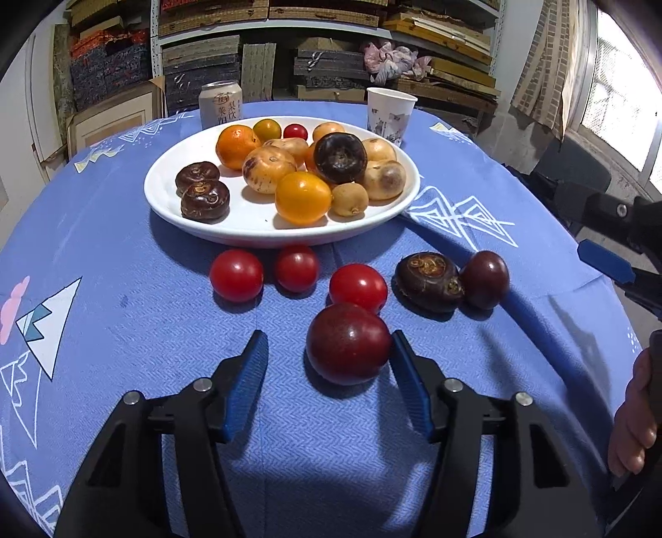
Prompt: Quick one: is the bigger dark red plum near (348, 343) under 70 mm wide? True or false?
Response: True

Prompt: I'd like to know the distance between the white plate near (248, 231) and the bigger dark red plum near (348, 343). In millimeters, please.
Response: Approx. 78 mm

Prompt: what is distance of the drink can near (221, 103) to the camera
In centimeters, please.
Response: Approx. 26.9 cm

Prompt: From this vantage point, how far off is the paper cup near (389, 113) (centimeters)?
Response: Approx. 29.0 cm

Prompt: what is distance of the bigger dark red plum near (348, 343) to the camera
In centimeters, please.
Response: Approx. 9.9 cm

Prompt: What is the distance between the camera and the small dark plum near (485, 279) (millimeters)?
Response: Approx. 138 mm

